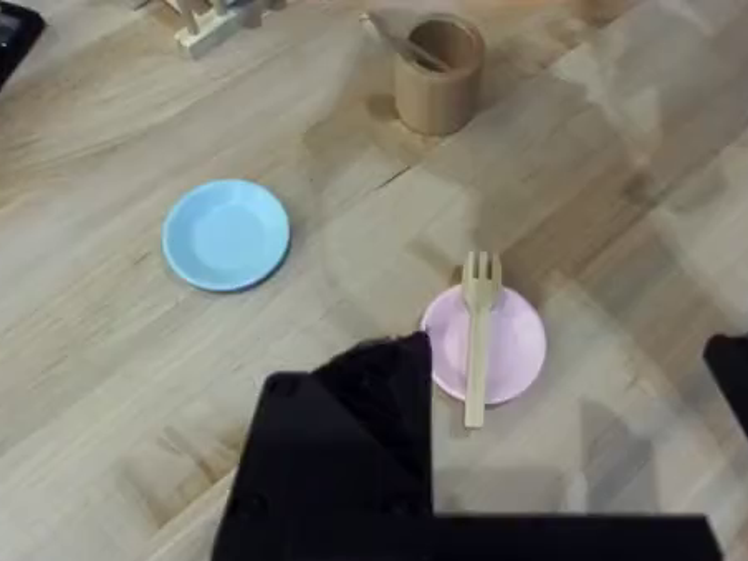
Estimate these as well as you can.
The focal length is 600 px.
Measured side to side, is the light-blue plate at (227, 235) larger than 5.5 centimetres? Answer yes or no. Yes
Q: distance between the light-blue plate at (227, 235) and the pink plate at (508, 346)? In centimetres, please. Around 19.6 centimetres.
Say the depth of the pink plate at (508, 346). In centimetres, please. Estimated at 37.9 centimetres.
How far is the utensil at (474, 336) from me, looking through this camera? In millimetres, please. 376 millimetres from the camera.
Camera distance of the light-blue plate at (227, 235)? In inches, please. That's 15.5 inches.
